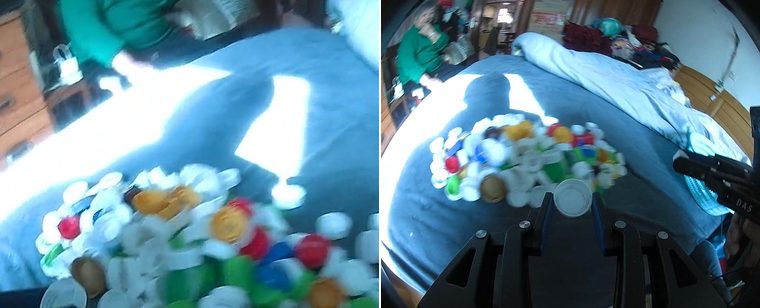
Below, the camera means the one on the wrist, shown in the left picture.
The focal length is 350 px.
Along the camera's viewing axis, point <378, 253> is 0.276 m out.
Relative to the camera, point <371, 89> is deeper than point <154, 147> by 0.127 m.
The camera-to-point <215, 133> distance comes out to 0.566 m.
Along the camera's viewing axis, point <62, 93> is 1.336 m out.
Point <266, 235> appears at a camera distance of 0.273 m.
